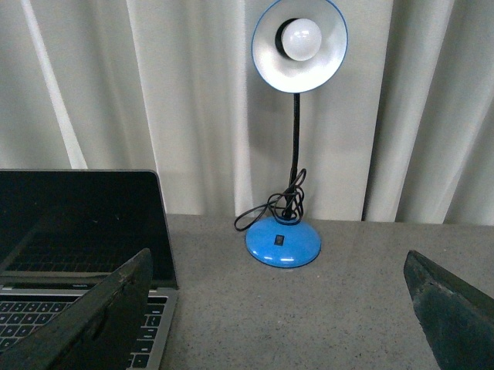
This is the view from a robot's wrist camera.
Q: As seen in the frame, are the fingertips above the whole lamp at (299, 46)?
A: no
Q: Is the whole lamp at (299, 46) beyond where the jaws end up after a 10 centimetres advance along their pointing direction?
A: yes
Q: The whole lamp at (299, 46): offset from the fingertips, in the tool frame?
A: right 5.4 centimetres, up 3.3 centimetres and forward 33.2 centimetres
